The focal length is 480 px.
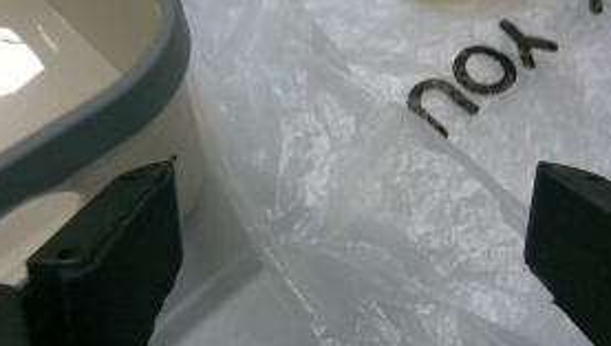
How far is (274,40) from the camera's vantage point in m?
0.237

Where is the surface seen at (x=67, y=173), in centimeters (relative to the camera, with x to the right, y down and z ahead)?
(-5.6, 0.0, 11.4)

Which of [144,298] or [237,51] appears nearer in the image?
[144,298]

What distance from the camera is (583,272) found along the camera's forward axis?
0.083 metres

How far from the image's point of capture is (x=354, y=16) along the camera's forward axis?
24.4cm

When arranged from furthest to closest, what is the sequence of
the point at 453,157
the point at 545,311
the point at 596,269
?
1. the point at 453,157
2. the point at 545,311
3. the point at 596,269

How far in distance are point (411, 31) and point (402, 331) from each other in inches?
5.74

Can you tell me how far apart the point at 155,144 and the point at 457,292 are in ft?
0.391

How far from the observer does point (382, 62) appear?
0.230 m

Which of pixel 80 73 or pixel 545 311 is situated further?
pixel 80 73

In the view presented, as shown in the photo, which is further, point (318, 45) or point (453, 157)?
point (318, 45)

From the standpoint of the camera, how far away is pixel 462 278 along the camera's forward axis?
0.180 meters

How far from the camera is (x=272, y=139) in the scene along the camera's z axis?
8.31 inches

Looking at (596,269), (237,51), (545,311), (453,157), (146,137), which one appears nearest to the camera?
(596,269)

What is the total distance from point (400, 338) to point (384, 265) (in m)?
0.027

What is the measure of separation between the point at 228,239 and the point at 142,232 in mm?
109

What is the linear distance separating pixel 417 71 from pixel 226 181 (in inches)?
4.13

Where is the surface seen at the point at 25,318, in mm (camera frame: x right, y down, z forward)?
(-35, 18, 60)

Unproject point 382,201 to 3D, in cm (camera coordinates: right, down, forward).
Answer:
(3.2, 1.2, 19.6)

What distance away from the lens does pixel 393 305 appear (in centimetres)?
17.6

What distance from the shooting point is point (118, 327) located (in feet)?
0.238

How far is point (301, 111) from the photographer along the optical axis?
21.8cm
